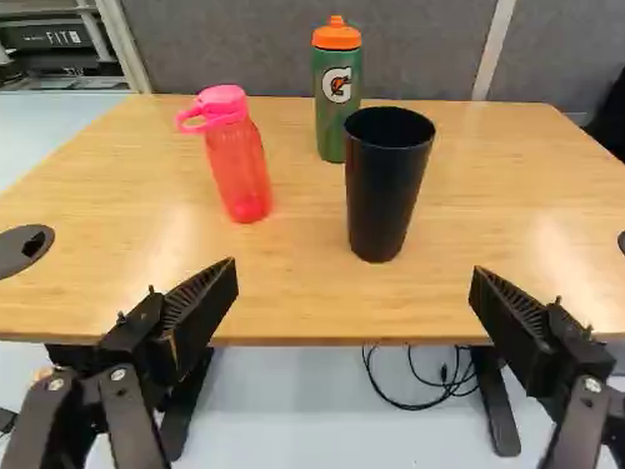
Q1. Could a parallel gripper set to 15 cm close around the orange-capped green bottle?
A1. Yes.

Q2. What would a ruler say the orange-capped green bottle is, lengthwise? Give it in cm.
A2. 22.4 cm.

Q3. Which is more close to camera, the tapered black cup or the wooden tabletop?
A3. The tapered black cup.

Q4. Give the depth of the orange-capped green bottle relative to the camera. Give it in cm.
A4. 46.9 cm.

